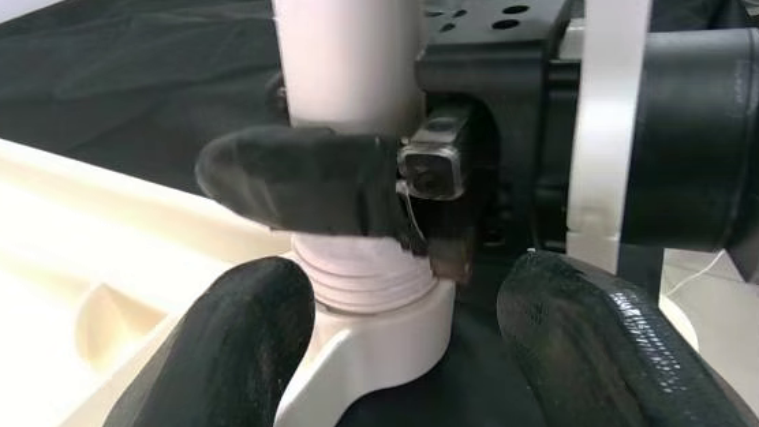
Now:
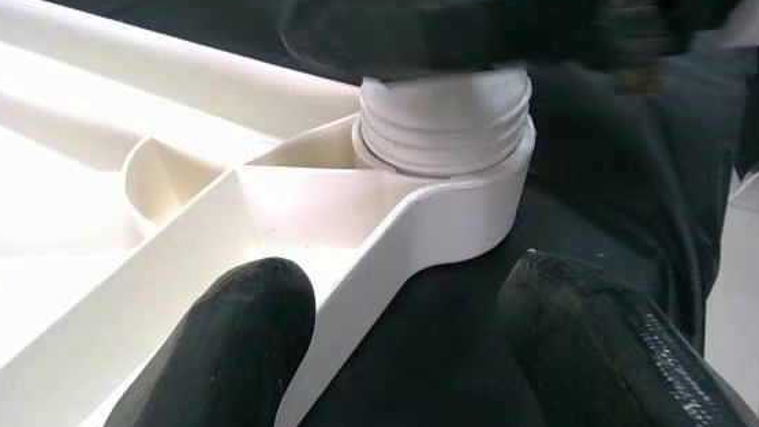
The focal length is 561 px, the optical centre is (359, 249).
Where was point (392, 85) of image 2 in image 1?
[315, 235]
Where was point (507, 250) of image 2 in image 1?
[443, 372]
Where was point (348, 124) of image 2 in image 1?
hidden
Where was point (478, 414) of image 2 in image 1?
out of view
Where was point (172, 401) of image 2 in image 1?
on the gripper
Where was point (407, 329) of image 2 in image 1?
out of view
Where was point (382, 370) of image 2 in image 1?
out of view
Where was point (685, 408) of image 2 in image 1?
on the gripper
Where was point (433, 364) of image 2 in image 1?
out of view
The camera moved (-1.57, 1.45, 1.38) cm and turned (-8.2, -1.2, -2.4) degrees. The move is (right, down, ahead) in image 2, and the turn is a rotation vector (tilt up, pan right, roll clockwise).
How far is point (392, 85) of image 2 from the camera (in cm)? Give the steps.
Match in image 1: (315, 235)
Lens distortion: small
Without the rotation = (315, 235) rotated by (8.2, 1.2, 2.4) degrees = (329, 152)
Disparity in y = 152 − 85 = 67 px
Pixels from centre = 152 − 249 = -97 px
Depth = (focal length × move down − pixels from centre × move ahead) / disparity = (561 × 1.45 − (-97) × 1.38) / 67 = (813.45 − (-133.86)) / 67 = 947.31 / 67 = 14.1 cm
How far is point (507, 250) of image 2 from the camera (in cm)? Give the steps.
Match in image 1: (443, 372)
Lens distortion: small
Without the rotation = (443, 372) rotated by (8.2, 1.2, 2.4) degrees = (450, 294)
Disparity in x = 450 − 507 = -57 px
Pixels from centre = 450 − 359 = 91 px
Depth = (focal length × move right − pixels from centre × move ahead) / disparity = (561 × (-1.57) − 91 × 1.38) / (-57) = (-880.77 − 125.58) / (-57) = -1006.35 / (-57) = 17.7 cm
